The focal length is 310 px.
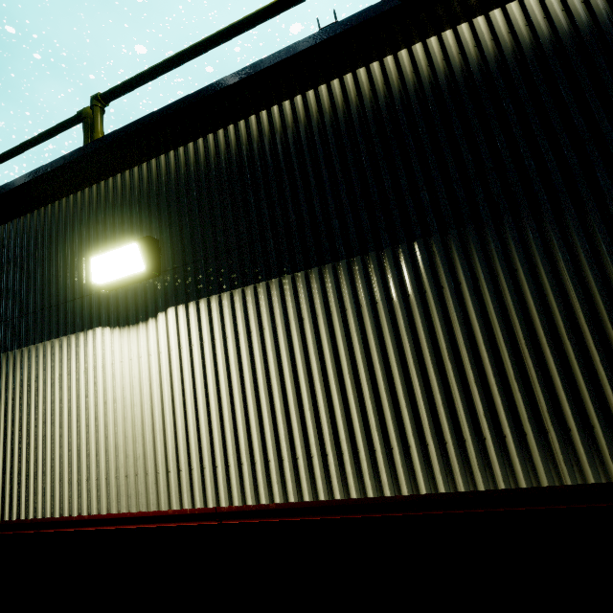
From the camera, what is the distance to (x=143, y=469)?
1.92 m

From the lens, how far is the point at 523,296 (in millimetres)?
1440

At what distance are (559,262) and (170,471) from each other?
2.37 meters

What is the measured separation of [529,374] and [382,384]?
651mm

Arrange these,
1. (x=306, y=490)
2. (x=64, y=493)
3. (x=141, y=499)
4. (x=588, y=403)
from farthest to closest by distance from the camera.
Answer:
(x=64, y=493)
(x=141, y=499)
(x=306, y=490)
(x=588, y=403)

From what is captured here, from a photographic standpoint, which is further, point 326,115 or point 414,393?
point 326,115

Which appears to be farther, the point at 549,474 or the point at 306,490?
the point at 306,490

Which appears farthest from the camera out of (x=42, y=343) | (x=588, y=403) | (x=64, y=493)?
(x=42, y=343)

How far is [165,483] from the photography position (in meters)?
1.86

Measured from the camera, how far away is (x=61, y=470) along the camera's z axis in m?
2.11

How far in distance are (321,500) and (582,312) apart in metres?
1.52

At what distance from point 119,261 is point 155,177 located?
71 centimetres

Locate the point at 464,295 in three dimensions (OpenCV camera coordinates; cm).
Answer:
(78, -5, 152)

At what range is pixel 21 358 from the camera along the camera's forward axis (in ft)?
7.88

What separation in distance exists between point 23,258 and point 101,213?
87 centimetres

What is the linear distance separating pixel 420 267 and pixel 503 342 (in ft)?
1.72

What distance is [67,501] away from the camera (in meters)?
2.06

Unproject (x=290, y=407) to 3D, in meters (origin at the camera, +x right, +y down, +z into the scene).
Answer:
(-0.09, 0.56, 1.69)

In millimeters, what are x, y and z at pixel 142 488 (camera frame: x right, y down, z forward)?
(-1018, 1125, 1899)

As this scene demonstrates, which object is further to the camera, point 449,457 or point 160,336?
point 160,336

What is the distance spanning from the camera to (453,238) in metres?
1.57

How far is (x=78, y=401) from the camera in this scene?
2.16 metres

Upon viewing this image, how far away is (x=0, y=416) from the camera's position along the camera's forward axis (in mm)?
2375
